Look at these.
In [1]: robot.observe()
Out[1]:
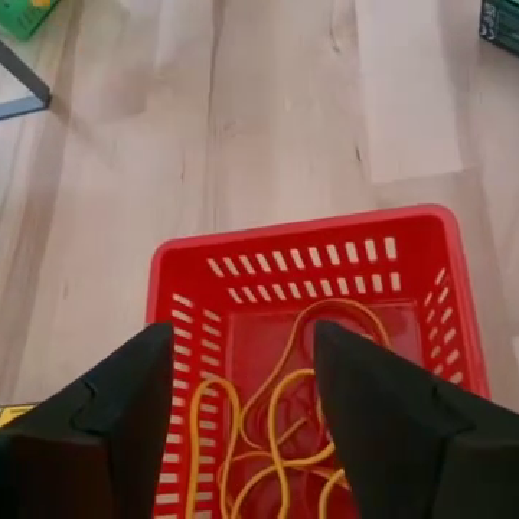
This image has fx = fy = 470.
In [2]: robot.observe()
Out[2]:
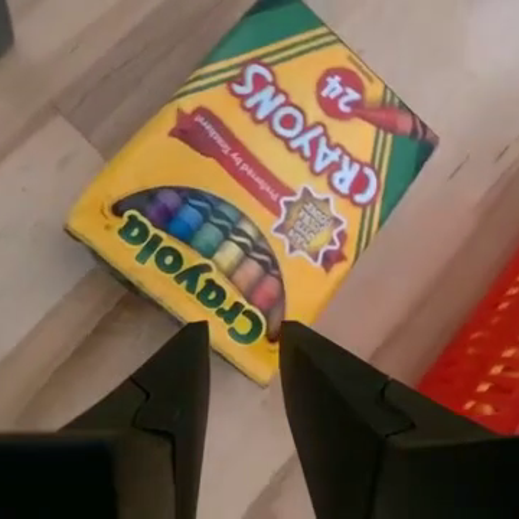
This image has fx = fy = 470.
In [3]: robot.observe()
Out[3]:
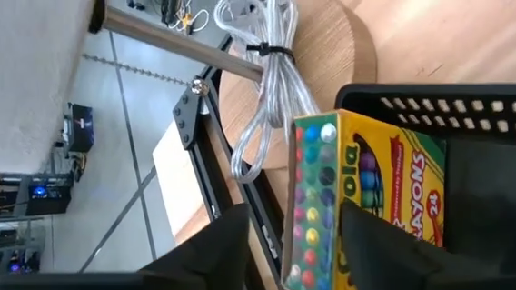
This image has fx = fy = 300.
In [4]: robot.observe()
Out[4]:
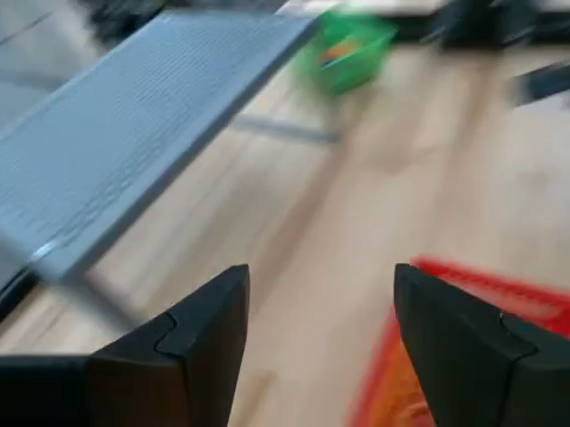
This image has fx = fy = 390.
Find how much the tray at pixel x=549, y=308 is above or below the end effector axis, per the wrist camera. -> The TCP, moving up or down in the tool frame to center on the tray at pixel x=549, y=308, needs to go 8.7 cm down.
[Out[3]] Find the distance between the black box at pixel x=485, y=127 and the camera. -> The distance between the camera and the black box at pixel x=485, y=127 comes out to 14.6 cm.
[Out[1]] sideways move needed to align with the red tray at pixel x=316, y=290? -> To be in line with the red tray at pixel x=316, y=290, the fingertips should slide 3.8 cm to the right.
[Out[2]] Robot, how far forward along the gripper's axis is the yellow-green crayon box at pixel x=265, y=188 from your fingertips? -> Measured along the approach axis, the fingertips are short of the yellow-green crayon box at pixel x=265, y=188 by 3.5 cm.
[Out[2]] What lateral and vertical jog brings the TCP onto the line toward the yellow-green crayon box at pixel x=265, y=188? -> For the TCP to aim directly at the yellow-green crayon box at pixel x=265, y=188, the required in-plane correction is 0.7 cm to the right and 3.0 cm up.
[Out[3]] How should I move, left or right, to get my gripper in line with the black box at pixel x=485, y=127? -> The black box at pixel x=485, y=127 is positioned to the gripper's right.
